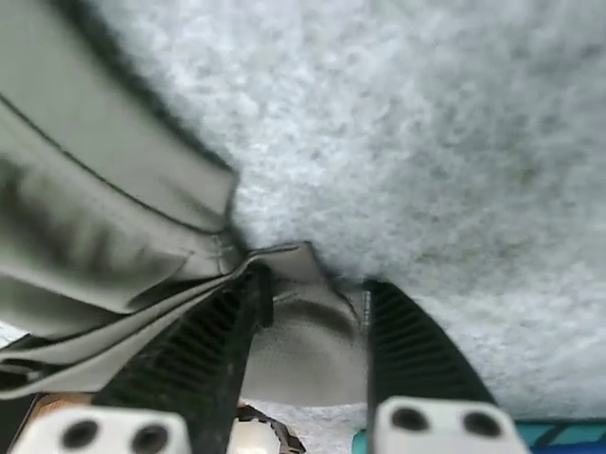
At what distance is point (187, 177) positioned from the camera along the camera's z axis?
0.103 meters

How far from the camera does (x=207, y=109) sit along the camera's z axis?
0.094m

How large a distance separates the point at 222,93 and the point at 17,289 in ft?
0.281

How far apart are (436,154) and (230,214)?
0.056 metres

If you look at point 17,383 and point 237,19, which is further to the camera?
point 17,383

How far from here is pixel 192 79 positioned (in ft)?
0.293

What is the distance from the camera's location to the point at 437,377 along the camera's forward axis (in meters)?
0.088

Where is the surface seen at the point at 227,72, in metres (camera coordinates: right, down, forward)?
(-0.014, -0.030, 0.086)

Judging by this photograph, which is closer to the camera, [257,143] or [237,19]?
[237,19]

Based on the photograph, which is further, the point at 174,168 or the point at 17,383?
the point at 17,383

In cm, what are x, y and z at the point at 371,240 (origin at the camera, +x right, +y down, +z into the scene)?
(2.0, 0.5, 11.7)

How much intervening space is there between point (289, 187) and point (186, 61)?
38 millimetres

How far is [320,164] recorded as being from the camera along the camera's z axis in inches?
3.94

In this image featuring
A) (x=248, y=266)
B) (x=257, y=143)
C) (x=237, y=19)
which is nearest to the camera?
(x=237, y=19)

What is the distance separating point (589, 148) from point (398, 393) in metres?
0.061

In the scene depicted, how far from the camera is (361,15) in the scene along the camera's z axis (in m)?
0.074

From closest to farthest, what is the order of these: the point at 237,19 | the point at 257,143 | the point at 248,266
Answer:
the point at 237,19 < the point at 257,143 < the point at 248,266

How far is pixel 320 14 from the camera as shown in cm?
7.5

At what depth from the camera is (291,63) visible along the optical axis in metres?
0.083

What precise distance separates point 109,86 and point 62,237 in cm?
4.4

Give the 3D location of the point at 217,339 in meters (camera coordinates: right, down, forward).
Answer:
(-0.019, 0.028, 0.101)

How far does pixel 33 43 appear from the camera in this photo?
7.7 centimetres

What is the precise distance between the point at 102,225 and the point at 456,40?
8.9 cm
